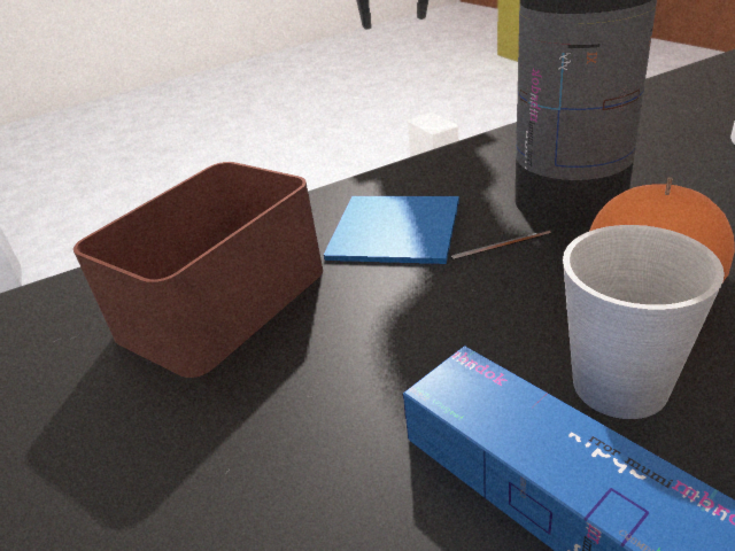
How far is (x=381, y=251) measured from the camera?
46.5 cm

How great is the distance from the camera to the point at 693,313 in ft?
0.880

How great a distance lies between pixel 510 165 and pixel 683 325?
1.051 feet

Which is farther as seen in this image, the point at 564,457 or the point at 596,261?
the point at 596,261

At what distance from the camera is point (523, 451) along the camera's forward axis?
266 millimetres

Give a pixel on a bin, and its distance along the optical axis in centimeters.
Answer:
(217, 282), 37.1 centimeters

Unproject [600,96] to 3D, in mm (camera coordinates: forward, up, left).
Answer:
(412, 119, -155)

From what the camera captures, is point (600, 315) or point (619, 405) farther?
point (619, 405)

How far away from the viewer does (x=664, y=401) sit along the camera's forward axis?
0.315 metres

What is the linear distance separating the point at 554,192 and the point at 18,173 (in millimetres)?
2638

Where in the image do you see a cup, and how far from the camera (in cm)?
(635,338), 27.7 cm

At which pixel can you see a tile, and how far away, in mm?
(395, 230), 488 mm

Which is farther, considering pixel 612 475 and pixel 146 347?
pixel 146 347

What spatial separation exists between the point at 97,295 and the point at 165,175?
6.876 ft

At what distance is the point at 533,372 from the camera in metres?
0.352

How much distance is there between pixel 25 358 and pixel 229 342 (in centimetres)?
14.5

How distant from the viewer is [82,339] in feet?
1.401

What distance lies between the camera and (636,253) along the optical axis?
321mm

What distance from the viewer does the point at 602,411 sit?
12.67 inches

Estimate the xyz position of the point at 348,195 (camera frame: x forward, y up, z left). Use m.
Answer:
(0.556, 0.072, 0.017)
